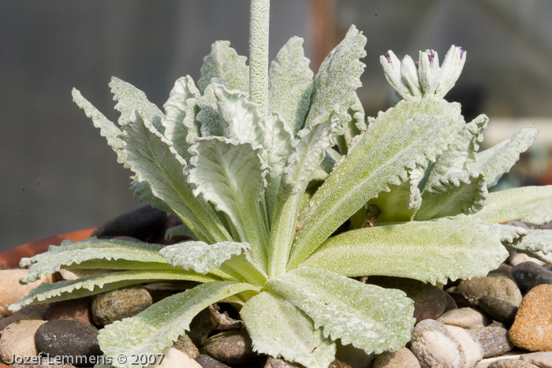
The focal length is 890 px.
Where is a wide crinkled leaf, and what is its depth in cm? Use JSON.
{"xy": [415, 250], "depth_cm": 23.7}
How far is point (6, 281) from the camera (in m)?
0.269
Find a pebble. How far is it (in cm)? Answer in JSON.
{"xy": [418, 294], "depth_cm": 24.5}
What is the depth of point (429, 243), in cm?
23.8
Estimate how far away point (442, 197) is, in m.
0.252
